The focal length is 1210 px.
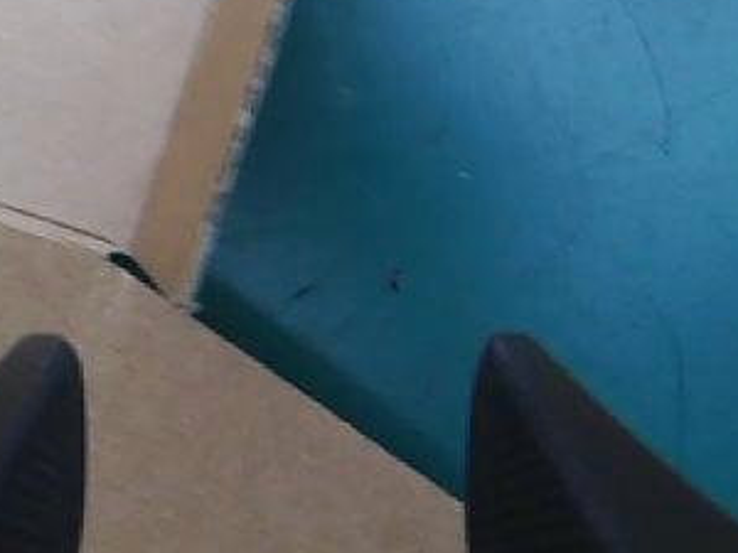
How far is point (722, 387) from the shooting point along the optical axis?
26.1 cm

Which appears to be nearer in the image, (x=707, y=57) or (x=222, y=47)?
(x=222, y=47)

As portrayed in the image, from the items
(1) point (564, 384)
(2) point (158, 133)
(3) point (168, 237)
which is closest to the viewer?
(1) point (564, 384)

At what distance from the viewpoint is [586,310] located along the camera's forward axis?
0.846 ft

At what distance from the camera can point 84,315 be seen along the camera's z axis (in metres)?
0.253

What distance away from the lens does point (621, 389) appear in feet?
0.856

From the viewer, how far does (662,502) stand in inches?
3.65

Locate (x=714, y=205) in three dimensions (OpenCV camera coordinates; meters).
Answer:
(0.069, -0.015, 0.254)

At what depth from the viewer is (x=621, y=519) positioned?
0.296ft

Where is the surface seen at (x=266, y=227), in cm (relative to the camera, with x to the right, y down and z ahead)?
(-2.1, -1.0, 25.4)

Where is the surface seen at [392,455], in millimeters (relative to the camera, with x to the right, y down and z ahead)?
(4, 36, 260)

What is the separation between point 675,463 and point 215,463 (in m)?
0.094

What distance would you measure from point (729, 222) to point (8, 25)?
0.499 ft

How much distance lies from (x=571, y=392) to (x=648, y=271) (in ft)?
0.501

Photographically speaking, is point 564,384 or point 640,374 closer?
point 564,384

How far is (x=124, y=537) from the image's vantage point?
0.262m

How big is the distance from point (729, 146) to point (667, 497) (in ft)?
0.564

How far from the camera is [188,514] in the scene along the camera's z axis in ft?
0.859

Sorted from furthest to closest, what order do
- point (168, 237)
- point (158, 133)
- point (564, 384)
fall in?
point (158, 133)
point (168, 237)
point (564, 384)

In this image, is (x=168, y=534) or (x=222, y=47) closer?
(x=222, y=47)

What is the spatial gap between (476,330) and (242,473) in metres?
0.057

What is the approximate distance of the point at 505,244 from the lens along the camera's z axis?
25.5cm

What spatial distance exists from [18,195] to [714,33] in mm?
146
